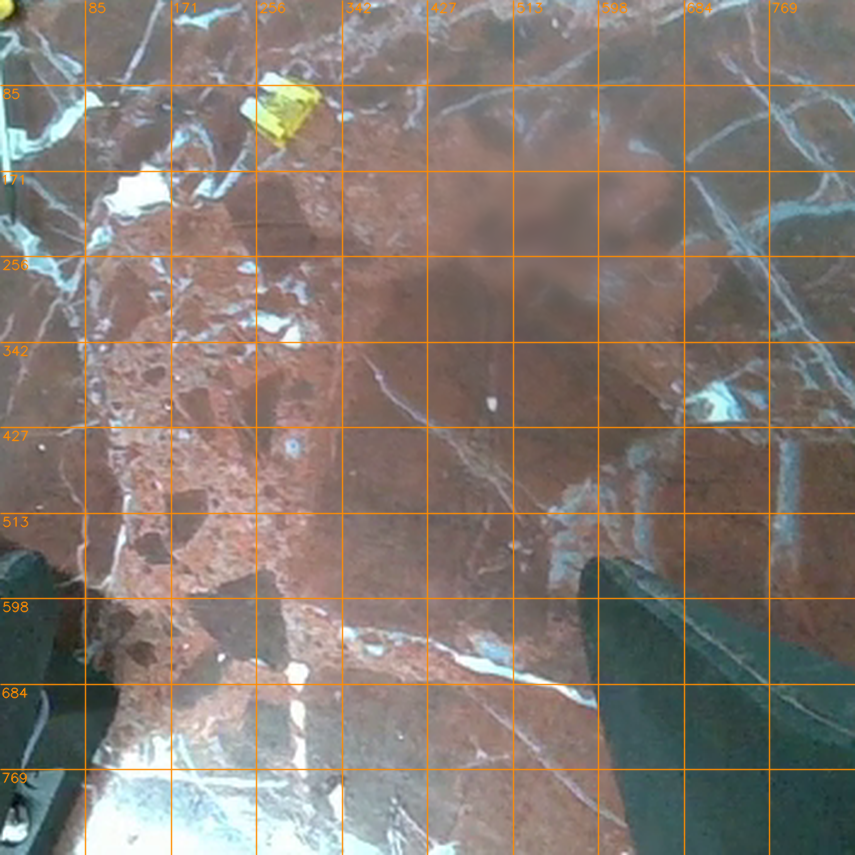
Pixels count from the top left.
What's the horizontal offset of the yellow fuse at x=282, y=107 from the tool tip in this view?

Left: 0.6 centimetres

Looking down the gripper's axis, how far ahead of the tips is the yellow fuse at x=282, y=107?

16.4 centimetres

